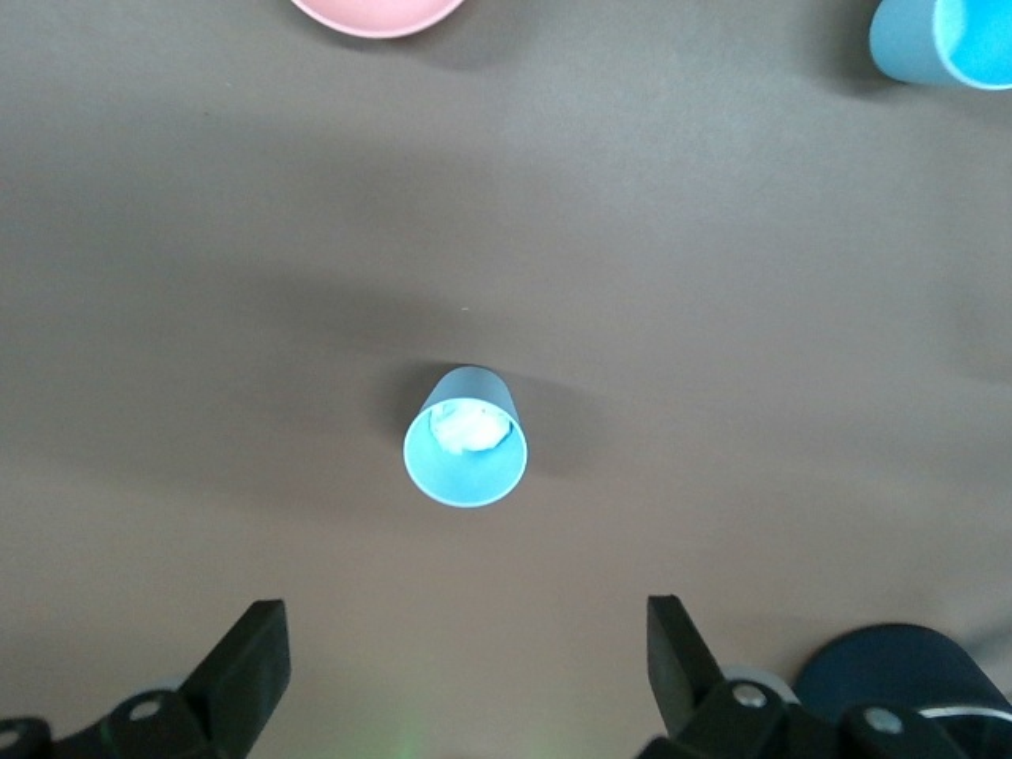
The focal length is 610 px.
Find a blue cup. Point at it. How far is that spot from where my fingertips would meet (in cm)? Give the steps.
Where the fingertips would meet: pixel (469, 604), depth ≈ 16.4 cm
Blue cup: pixel (462, 475), depth ≈ 42.6 cm
Ahead = object depth - fingertip depth = 42.6 - 16.4 = 26.2 cm
Right of the fingertips ≈ -2.2 cm
Down from the fingertips ≈ 0.5 cm
Distance = sqrt(ahead^2 + right^2 + down^2) = sqrt(26.2^2 + (-2.2)^2 + 0.5^2) = 26.3 cm
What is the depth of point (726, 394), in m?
0.45
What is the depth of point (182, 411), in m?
0.47
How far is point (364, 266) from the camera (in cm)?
42.4
